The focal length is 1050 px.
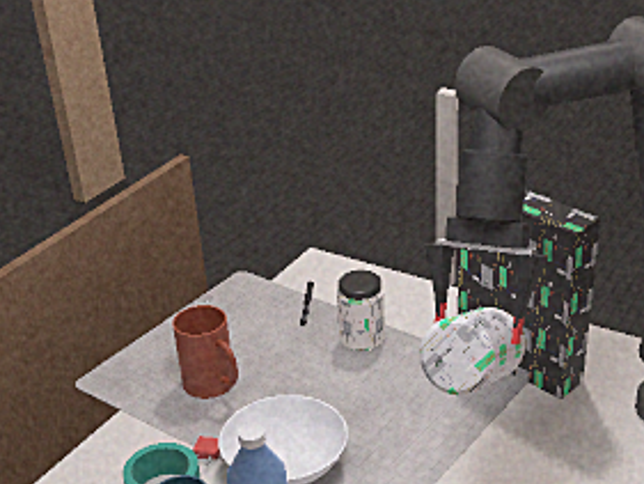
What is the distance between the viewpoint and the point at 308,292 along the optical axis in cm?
177.8

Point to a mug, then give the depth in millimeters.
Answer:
(207,352), 1524 millimeters

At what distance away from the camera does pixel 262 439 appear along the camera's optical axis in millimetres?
1179

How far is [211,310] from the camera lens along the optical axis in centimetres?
157.3

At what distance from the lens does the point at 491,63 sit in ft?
3.786

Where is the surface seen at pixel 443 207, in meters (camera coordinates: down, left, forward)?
(-0.096, -0.341, 2.955)

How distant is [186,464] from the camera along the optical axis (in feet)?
4.598

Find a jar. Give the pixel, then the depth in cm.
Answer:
(360, 310), 159.9 cm

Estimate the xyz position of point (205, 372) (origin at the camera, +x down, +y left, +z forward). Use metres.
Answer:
(0.192, 0.171, 1.541)

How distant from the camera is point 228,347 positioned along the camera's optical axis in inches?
59.47

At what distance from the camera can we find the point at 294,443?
1459mm

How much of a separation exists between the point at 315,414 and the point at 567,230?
430mm

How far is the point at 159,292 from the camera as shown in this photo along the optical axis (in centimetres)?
202.1
